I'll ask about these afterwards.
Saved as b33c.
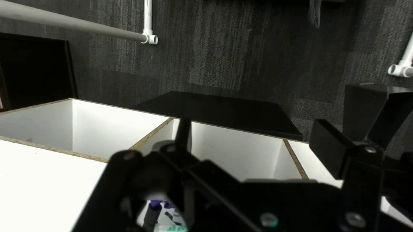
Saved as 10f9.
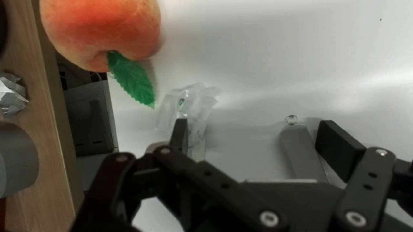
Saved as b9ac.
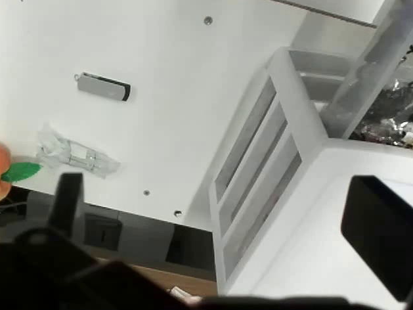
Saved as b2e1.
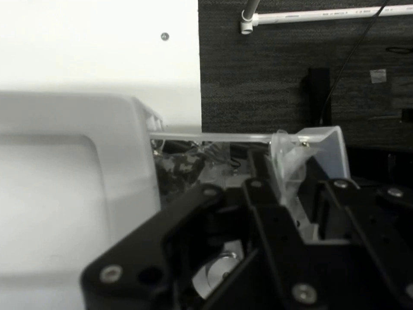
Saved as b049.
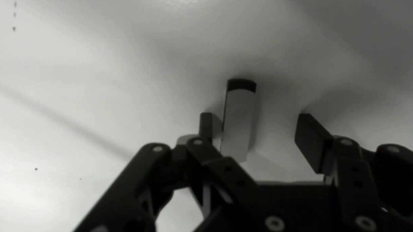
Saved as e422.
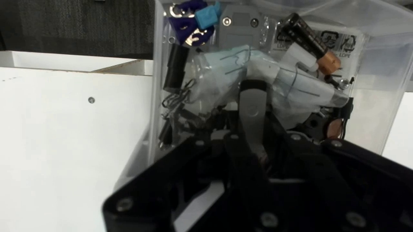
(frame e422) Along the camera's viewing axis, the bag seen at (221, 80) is 15.7cm out.
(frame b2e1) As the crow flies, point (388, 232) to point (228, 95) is 105.6cm.
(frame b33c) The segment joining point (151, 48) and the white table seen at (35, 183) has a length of 84.5cm.
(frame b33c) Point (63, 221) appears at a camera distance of 38.8cm.
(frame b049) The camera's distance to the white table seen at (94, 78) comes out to 15.2cm.
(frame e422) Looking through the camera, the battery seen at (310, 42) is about 15.3cm away.
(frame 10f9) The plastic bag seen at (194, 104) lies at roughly 18.3cm from the camera.
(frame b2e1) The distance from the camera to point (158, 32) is 31.3cm.
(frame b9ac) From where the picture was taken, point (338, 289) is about 45.1cm away.
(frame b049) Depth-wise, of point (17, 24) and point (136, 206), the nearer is point (136, 206).
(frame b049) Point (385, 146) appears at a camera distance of 11.7cm.
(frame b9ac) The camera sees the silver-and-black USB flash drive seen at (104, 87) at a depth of 49.9cm.
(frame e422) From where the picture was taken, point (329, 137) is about 18.3cm away.
